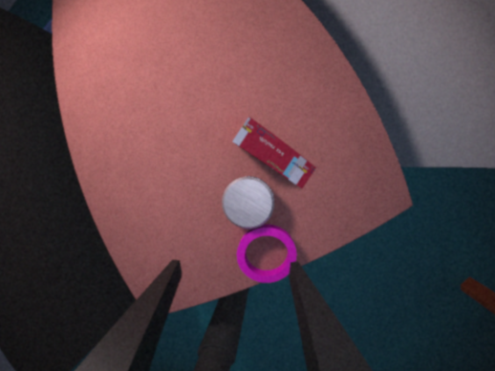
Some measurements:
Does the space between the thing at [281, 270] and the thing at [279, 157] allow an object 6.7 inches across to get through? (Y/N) N
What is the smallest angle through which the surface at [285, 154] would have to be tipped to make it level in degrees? 25
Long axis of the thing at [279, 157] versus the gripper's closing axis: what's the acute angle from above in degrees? 33
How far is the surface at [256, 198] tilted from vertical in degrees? 90
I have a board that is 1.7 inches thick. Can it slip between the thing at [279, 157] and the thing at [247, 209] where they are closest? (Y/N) N
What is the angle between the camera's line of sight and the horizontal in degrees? 84
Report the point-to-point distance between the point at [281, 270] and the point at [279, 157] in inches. 7.6
